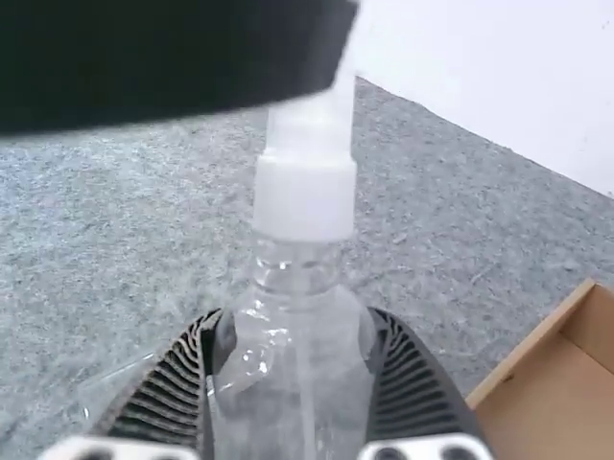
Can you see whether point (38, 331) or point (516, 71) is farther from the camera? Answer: point (516, 71)
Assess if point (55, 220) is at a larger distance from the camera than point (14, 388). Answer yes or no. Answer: yes
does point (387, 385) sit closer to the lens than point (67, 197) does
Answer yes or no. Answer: yes
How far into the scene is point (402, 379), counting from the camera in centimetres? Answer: 9.4 cm
